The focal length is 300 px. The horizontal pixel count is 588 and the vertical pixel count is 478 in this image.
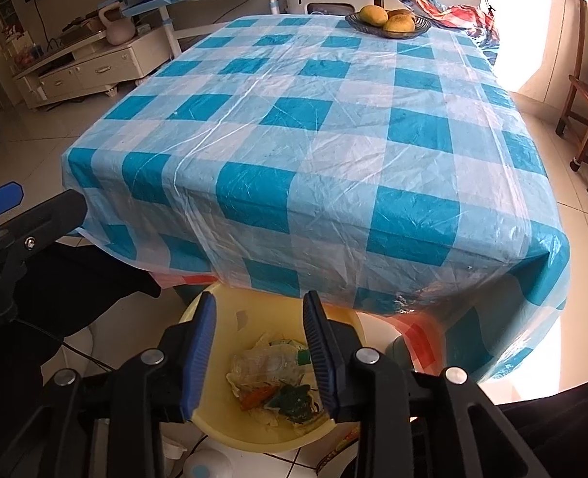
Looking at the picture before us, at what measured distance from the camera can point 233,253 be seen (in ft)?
0.90

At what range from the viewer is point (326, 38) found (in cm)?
38.3

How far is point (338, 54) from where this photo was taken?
0.34 meters

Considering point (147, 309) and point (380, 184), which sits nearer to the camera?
point (380, 184)

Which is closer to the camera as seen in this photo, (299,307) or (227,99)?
(227,99)

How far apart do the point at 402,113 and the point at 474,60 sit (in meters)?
0.24

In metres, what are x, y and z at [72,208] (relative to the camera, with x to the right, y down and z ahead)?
(-0.099, -0.013, 0.107)

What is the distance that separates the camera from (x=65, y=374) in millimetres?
59

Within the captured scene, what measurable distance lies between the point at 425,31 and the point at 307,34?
0.655ft

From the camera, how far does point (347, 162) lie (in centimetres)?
20.1

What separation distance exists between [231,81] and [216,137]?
12.1cm

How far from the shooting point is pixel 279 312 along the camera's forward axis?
1.402ft

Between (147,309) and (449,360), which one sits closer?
(449,360)

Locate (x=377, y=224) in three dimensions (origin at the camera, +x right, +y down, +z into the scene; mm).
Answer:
(52, -8, 180)

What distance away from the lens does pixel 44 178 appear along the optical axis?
1.01m

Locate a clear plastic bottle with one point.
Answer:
(260, 362)

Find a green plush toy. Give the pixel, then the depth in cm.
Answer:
(293, 400), 40.1 cm

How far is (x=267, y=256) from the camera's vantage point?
0.26 metres

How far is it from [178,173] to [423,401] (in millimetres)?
216
